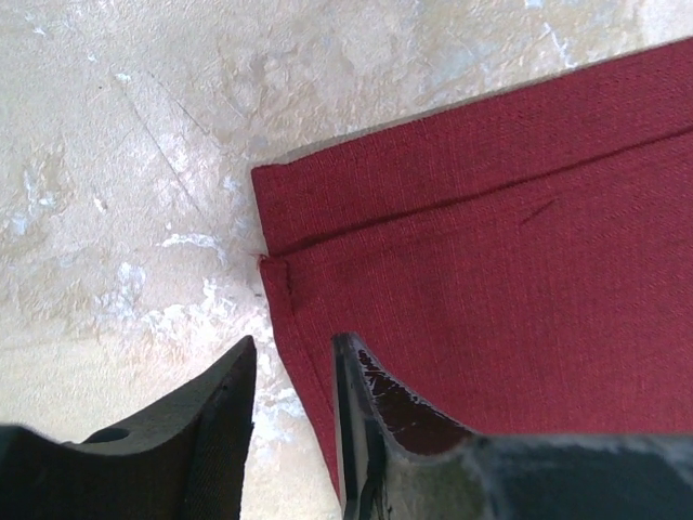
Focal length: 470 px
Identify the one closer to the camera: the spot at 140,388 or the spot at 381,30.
Should be the spot at 381,30.
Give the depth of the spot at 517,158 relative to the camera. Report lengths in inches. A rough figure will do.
About 6in.
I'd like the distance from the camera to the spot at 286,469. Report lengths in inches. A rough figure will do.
8in.
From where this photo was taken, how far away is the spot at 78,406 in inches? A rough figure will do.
Maybe 7in.
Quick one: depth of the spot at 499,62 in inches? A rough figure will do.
About 6in.
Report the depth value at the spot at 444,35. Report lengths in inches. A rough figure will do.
I'd say 6in.
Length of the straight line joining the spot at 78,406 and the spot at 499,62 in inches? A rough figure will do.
About 8in apart.
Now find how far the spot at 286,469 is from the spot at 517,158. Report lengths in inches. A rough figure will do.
That's roughly 6in.
